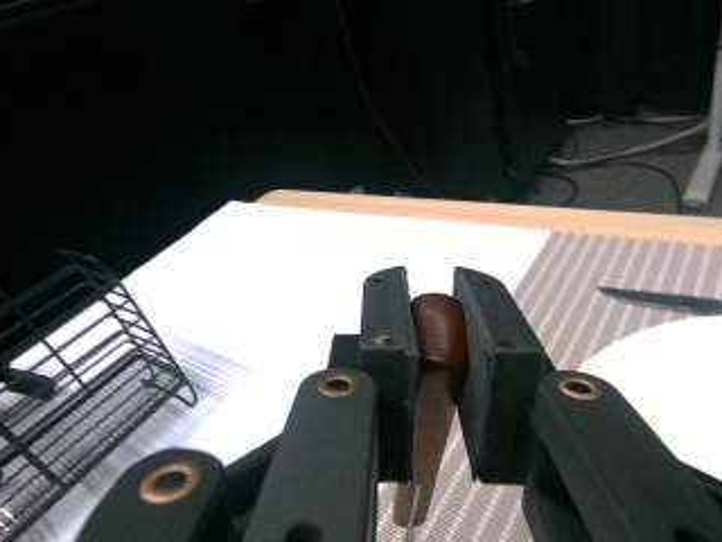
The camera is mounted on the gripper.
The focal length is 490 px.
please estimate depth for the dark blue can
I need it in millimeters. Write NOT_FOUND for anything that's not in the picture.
NOT_FOUND
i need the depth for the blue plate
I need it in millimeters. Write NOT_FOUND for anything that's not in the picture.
NOT_FOUND
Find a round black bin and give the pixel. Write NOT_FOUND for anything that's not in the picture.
NOT_FOUND
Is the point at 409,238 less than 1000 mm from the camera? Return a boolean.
True
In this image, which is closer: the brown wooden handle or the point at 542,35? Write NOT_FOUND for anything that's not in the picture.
The brown wooden handle
